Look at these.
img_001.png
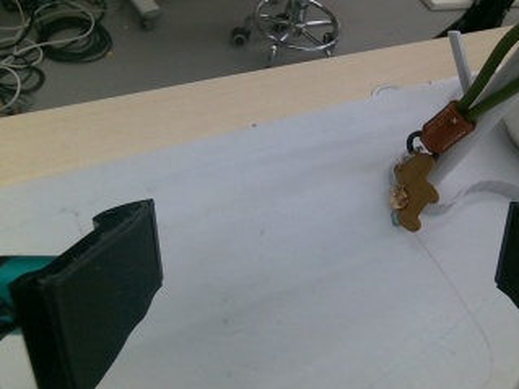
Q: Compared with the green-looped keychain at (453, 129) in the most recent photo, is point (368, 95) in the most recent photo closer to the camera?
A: no
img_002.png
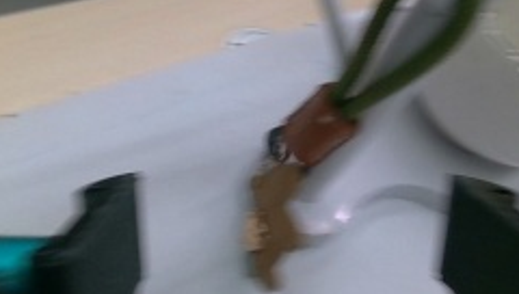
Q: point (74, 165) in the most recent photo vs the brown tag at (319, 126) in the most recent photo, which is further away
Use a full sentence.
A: Of point (74, 165) in the most recent photo and the brown tag at (319, 126) in the most recent photo, the more remote from the camera is point (74, 165) in the most recent photo.
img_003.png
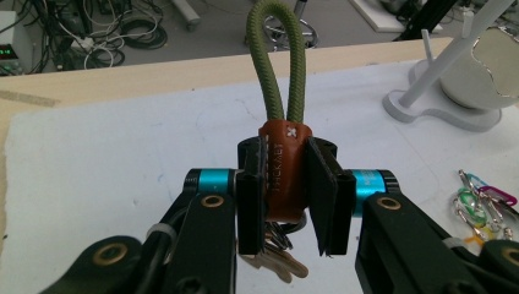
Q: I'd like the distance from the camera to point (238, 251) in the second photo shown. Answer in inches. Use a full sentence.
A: In camera coordinates, point (238, 251) in the second photo shown has a depth of 8.8 inches.
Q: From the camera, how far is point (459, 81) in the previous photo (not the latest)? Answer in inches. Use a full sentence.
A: Point (459, 81) in the previous photo (not the latest) lies at roughly 9.7 inches from the camera.
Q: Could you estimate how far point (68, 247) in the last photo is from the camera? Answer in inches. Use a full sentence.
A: As far as I can tell, point (68, 247) in the last photo is 8.7 inches from the camera.
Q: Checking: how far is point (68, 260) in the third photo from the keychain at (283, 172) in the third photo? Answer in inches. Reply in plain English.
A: Straight-line distance, point (68, 260) in the third photo to the keychain at (283, 172) in the third photo: 8.6 inches.
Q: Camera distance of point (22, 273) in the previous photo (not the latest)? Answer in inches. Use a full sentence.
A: Looking through the camera, point (22, 273) in the previous photo (not the latest) is about 2.7 inches away.
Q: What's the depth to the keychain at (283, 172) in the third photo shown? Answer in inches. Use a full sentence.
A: The keychain at (283, 172) in the third photo shown has a depth from the camera of 4.1 inches.
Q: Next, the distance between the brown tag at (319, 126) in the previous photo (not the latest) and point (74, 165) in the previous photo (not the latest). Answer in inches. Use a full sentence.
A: As the crow flies, the brown tag at (319, 126) in the previous photo (not the latest) to point (74, 165) in the previous photo (not the latest) is 4.7 inches.
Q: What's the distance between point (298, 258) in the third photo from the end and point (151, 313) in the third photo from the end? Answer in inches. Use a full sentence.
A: The vector from point (298, 258) in the third photo from the end to point (151, 313) in the third photo from the end has a length of 3.8 inches.
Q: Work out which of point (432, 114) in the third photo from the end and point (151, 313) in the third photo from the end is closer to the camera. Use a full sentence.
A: Point (432, 114) in the third photo from the end and point (151, 313) in the third photo from the end differ in depth, and the closer of them is point (151, 313) in the third photo from the end.
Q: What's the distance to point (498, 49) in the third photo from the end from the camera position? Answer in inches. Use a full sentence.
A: Point (498, 49) in the third photo from the end appears at a camera distance of 7.2 inches.
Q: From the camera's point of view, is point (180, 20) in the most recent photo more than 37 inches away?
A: yes
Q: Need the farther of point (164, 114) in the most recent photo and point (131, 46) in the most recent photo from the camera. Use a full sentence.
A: Looking at point (164, 114) in the most recent photo and point (131, 46) in the most recent photo, the one further back is point (131, 46) in the most recent photo.
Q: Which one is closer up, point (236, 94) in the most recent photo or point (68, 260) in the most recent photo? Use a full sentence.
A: Between point (236, 94) in the most recent photo and point (68, 260) in the most recent photo, the one that comes first in depth is point (68, 260) in the most recent photo.
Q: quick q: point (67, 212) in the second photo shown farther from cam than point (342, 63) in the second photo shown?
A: yes
